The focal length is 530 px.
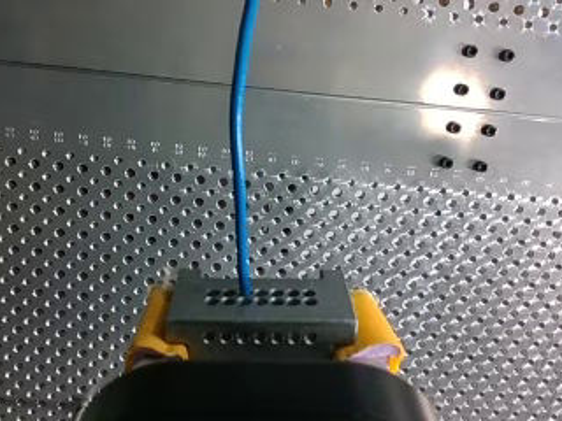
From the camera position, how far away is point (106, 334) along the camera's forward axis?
0.492 meters

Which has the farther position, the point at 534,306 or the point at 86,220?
the point at 534,306

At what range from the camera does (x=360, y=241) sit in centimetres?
47.6

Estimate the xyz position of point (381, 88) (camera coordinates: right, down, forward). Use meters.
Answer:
(0.082, -0.099, 0.440)

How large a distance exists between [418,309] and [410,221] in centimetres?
8.8

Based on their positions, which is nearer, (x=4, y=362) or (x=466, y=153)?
(x=466, y=153)

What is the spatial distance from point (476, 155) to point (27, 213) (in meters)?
0.389

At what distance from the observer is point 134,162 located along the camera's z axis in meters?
0.445

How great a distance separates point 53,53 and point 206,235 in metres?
0.194

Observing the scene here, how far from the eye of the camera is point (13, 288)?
47.3 centimetres

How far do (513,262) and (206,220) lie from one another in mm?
281

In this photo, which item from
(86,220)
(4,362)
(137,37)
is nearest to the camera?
(137,37)

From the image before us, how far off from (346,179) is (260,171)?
75 mm

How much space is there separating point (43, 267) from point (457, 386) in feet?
1.344

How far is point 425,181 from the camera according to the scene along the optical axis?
464mm

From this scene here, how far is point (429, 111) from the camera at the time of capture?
447 millimetres

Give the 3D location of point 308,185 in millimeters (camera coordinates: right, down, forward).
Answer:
(23, -22, 459)

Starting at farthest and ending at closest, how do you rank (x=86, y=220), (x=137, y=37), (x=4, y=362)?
(x=4, y=362)
(x=86, y=220)
(x=137, y=37)

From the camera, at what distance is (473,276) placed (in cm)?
49.2

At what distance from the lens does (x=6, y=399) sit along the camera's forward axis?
1.649ft

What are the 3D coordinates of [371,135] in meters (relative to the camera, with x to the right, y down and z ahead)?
(0.076, -0.062, 0.450)

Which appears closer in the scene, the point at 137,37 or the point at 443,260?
the point at 137,37

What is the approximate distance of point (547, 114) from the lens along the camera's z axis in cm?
45.3
